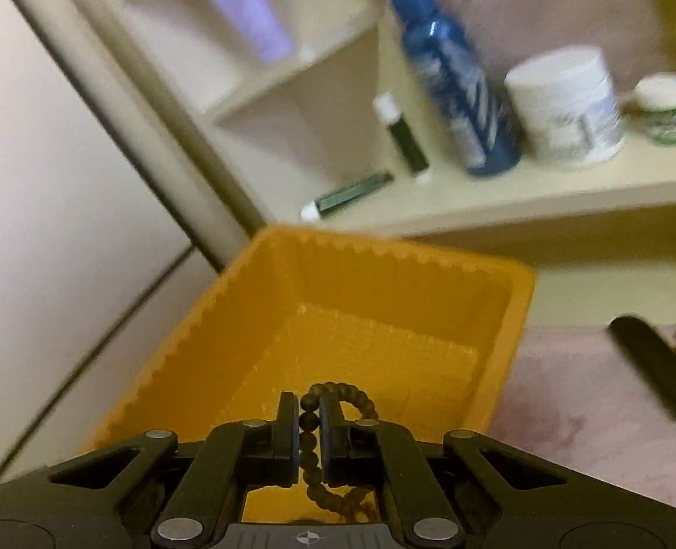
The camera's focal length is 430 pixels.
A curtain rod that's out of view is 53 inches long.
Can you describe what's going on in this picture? A dark two-fingered gripper is holding a loop of round beads over an open plastic basket. Behind it are pale shelves with a bottle, some tubs and a couple of small tubes. A pale panel fills the left side of the view.
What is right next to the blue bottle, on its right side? A white tub with a lid
Say how far the point located at [655, 365] is from the point located at [571, 456]. About 68 mm.
The point located at [571, 456] vs point [631, 211], which is nearer the lens? The point located at [571, 456], I think.
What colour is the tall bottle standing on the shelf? The tall bottle is blue.
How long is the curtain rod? 53 inches
How far into the scene is the point located at [655, 365], counting from the camera? Roughly 189 mm.
